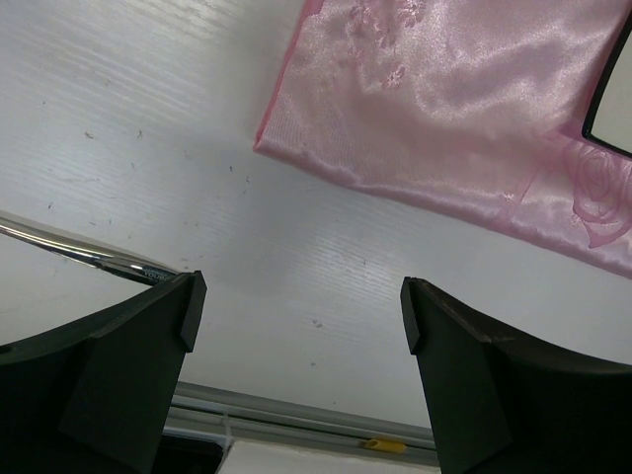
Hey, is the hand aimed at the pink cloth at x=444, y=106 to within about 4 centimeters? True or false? false
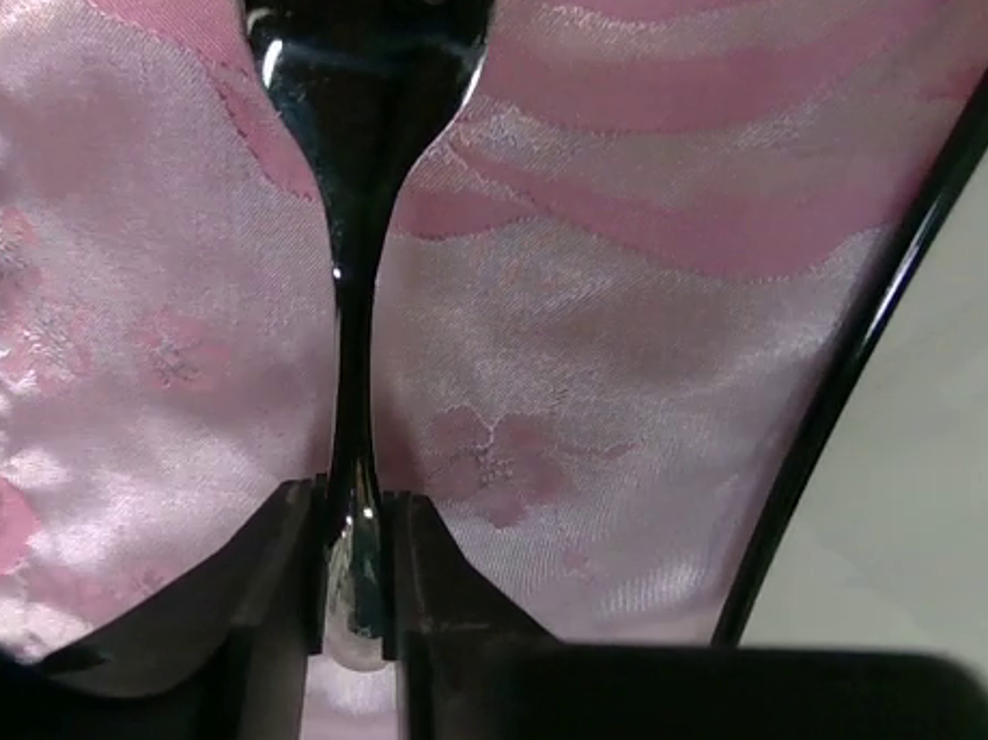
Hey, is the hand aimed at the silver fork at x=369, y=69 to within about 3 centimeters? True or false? false
